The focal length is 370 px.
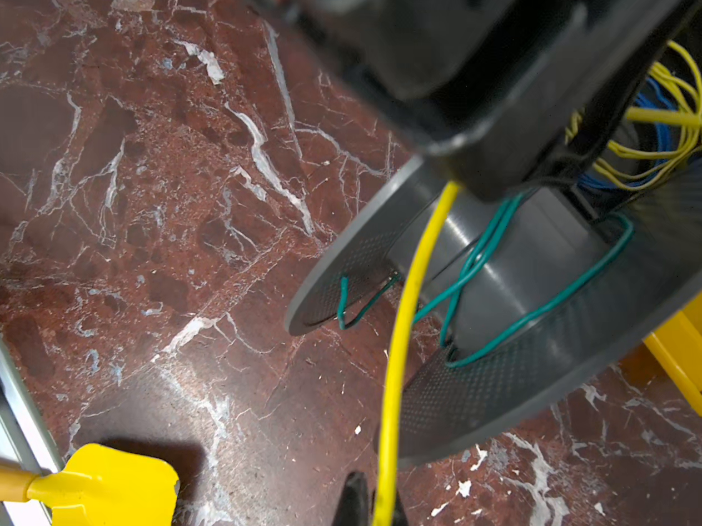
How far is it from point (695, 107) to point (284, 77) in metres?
0.328

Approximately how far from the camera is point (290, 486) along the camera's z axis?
260 millimetres

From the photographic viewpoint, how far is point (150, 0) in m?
0.340

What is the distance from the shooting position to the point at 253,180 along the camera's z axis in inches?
12.02

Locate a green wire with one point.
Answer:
(562, 298)

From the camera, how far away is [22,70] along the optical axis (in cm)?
32.9

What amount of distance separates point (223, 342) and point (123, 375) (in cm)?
7.4

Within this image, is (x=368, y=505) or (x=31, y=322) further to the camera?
(x=31, y=322)

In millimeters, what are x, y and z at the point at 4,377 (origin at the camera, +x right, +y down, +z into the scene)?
(-251, 79, 280)

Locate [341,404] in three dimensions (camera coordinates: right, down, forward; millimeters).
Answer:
(-7, 97, 270)

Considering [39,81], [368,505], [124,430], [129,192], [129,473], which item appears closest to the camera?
[368,505]

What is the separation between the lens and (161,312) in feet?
0.937

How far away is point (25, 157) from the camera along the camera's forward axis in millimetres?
313

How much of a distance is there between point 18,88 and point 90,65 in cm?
6.0

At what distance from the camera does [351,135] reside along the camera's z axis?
31.2 cm

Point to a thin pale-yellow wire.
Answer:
(399, 343)

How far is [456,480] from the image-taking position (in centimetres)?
25.8

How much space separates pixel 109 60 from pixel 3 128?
98mm

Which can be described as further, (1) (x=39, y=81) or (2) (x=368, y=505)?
(1) (x=39, y=81)
